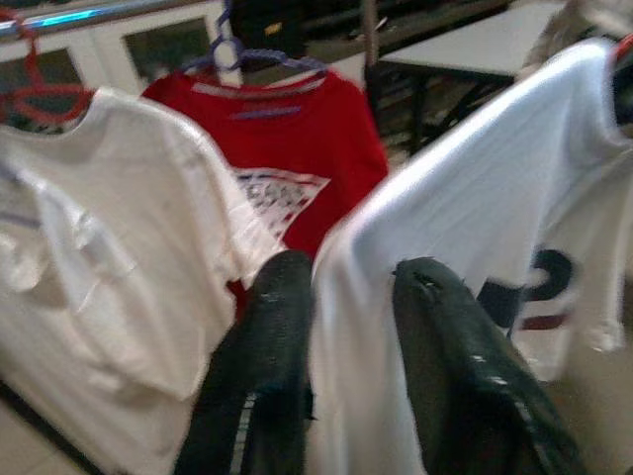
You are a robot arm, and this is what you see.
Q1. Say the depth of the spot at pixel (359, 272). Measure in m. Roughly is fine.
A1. About 0.10 m from the camera.

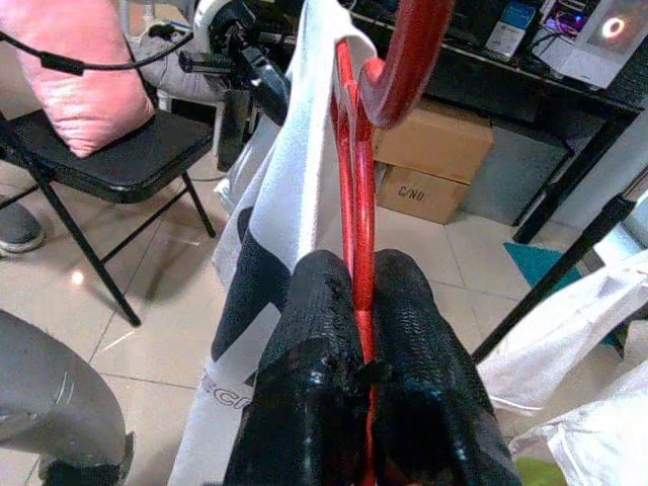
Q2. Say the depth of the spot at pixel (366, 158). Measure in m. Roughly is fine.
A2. About 0.09 m from the camera.

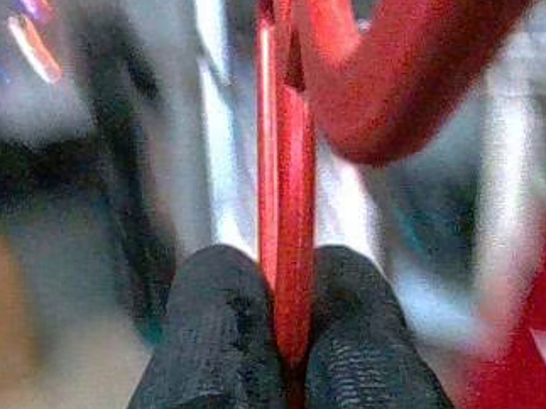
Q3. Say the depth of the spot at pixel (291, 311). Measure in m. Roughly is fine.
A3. About 0.08 m from the camera.

